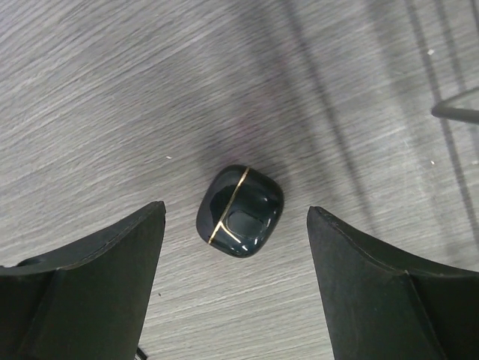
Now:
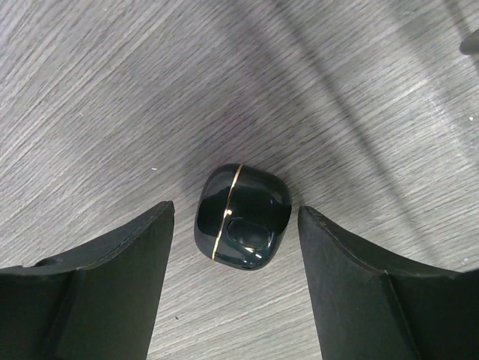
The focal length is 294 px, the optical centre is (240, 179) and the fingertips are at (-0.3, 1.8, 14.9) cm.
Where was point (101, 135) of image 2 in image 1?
[126, 119]
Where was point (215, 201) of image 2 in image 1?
[220, 194]
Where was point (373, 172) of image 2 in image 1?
[352, 192]
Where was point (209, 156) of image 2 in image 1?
[220, 155]
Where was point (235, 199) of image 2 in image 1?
[239, 195]
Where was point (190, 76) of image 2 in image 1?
[218, 85]
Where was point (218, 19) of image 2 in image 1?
[251, 44]
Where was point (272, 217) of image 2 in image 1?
[268, 215]
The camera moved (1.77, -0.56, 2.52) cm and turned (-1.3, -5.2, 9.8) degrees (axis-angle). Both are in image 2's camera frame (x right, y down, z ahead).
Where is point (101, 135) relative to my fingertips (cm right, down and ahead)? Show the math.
Same point in image 1: (126, 119)
Lens distortion: small
Without the rotation = (126, 119) rotated by (1.3, 5.2, -9.8) degrees = (146, 132)
Shift in x = 146 - 101 = 45 px
Pixels from centre = 146 - 240 = -94 px
Depth = (focal length · move right - pixels from centre · move ahead) / shift = (294 · 1.77 - (-94) · 2.52) / 45 = (520.38 - (-236.88)) / 45 = 757.26 / 45 = 16.8 cm
Right of the camera = (x - centre x) · depth / focal length = (101 - 240) · 16.8 / 294 = -7.9 cm
Down from the camera = (y - centre y) · depth / focal length = (135 - 179) · 16.8 / 294 = -2.5 cm
Offset = (right, down, depth) - fingertips = (-7.9, -2.5, 16.8) - (-0.3, 1.8, 14.9) = (-7.6, -4.3, 1.9) cm
If I closed now, would that point be between the fingertips? no
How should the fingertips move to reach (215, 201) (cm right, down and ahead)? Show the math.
Same point in image 1: (220, 194)
Lens distortion: small
Without the rotation = (220, 194) rotated by (1.3, 5.2, -9.8) degrees = (249, 188)
Shift in x = 249 - 215 = 34 px
Pixels from centre = 249 - 240 = 9 px
Depth = (focal length · move right - pixels from centre · move ahead) / shift = (294 · 1.77 - 9 · 2.52) / 34 = (520.38 - 22.68) / 34 = 497.7 / 34 = 14.6 cm
Right of the camera = (x - centre x) · depth / focal length = (215 - 240) · 14.6 / 294 = -1.2 cm
Down from the camera = (y - centre y) · depth / focal length = (201 - 179) · 14.6 / 294 = 1.1 cm
Offset = (right, down, depth) - fingertips = (-1.2, 1.1, 14.6) - (-0.3, 1.8, 14.9) = (-0.9, -0.7, -0.3) cm
If I closed now, would that point be between the fingertips? yes
